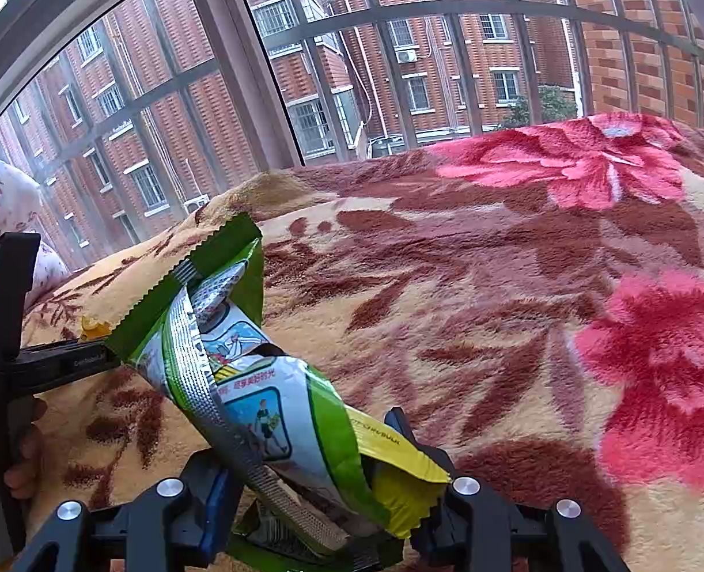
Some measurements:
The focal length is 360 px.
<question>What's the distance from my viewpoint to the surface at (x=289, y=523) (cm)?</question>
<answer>7cm</answer>
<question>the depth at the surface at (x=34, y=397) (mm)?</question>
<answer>134mm</answer>
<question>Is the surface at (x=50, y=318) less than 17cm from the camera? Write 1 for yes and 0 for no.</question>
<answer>0</answer>
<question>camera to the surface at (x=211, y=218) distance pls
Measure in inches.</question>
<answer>16in</answer>
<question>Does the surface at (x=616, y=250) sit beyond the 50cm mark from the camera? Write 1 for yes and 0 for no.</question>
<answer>0</answer>
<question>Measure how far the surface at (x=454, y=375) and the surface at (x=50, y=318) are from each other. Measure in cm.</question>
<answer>48cm</answer>
